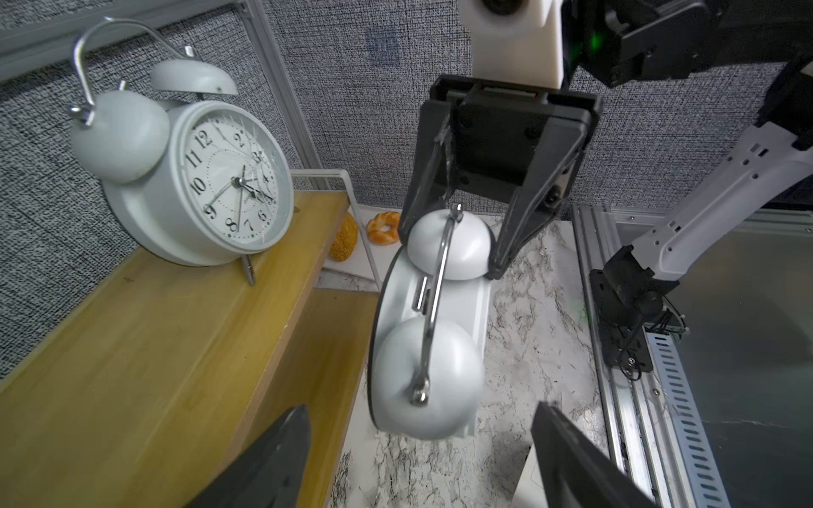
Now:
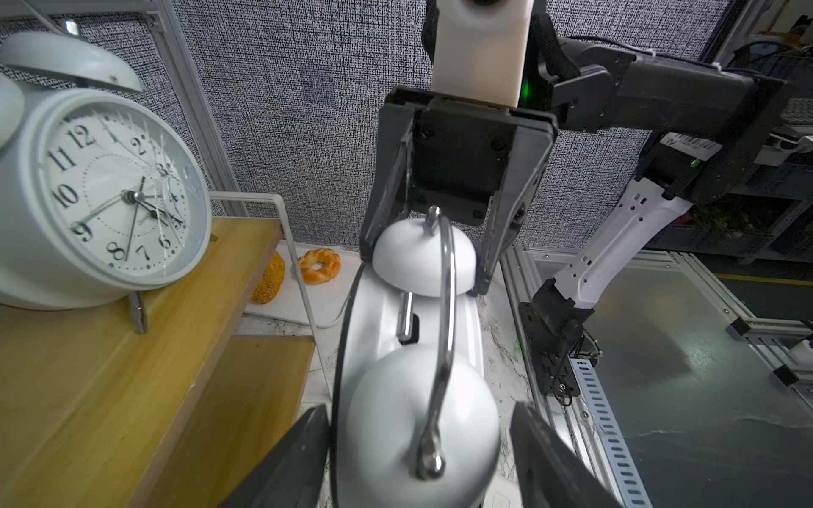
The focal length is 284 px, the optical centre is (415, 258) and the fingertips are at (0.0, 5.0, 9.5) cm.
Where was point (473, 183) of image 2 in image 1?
[512, 165]
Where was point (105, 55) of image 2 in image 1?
[212, 70]
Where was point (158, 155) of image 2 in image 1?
[252, 145]
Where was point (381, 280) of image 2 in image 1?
[411, 262]
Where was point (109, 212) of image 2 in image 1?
[225, 195]
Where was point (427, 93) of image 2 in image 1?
[468, 80]
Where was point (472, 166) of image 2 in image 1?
[509, 151]
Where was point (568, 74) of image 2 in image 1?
[643, 19]
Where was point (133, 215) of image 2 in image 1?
[239, 196]
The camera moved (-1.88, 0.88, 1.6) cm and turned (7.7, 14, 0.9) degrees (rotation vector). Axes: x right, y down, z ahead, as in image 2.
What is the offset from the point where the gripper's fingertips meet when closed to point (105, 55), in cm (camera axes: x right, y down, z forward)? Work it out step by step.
Same point in image 1: (212, 70)
Lens distortion: small
Without the rotation = (212, 70) rotated by (-7.7, -14, -0.9) degrees = (105, 89)
Disparity in y = 89 - 55 = 34 px
Pixels from centre = 89 - 258 = -169 px
Depth = (focal length * move down - pixels from centre * move ahead) / disparity = (284 * 0.88 - (-169) * 1.6) / 34 = (249.92 - (-270.4)) / 34 = 520.32 / 34 = 15.3 cm
Right of the camera ~ -16.7 cm
Down from the camera ~ -10.2 cm
From the fingertips = (right, down, depth) - fingertips = (-16.7, -10.2, 15.3) - (0.0, 5.0, 9.5) = (-16.7, -15.2, 5.8) cm
Would closing now pinch that exact spot? no
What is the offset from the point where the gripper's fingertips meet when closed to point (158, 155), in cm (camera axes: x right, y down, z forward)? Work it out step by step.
Same point in image 1: (252, 145)
Lens distortion: small, but non-square pixels can throw off triangulation
Estimated depth ~ 18.1 cm
Right of the camera ~ -16.5 cm
Down from the camera ~ -6.2 cm
From the fingertips = (right, down, depth) - fingertips = (-16.5, -6.2, 18.1) - (0.0, 5.0, 9.5) = (-16.5, -11.2, 8.6) cm
Would closing now pinch that exact spot? no
